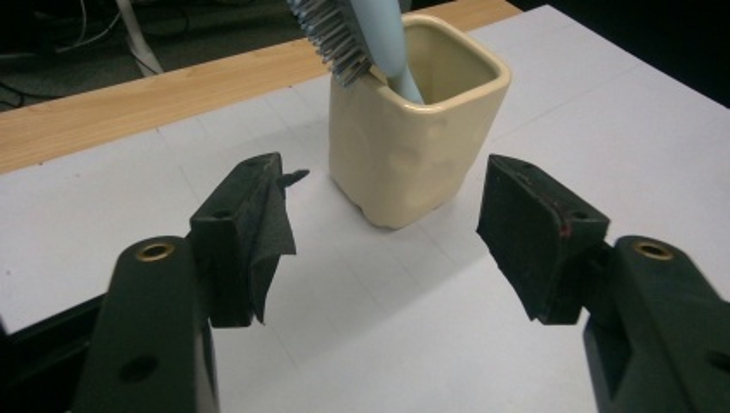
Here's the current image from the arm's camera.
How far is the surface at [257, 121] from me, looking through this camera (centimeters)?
31.5 centimeters or so.
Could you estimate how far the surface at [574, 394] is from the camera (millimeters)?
Depth: 208 millimeters.
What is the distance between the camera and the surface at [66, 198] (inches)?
The surface at [66, 198] sits about 9.8 inches away.
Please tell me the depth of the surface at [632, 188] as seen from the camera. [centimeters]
31.6 centimeters.
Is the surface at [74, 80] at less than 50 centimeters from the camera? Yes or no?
no
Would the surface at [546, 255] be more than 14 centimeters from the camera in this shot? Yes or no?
no
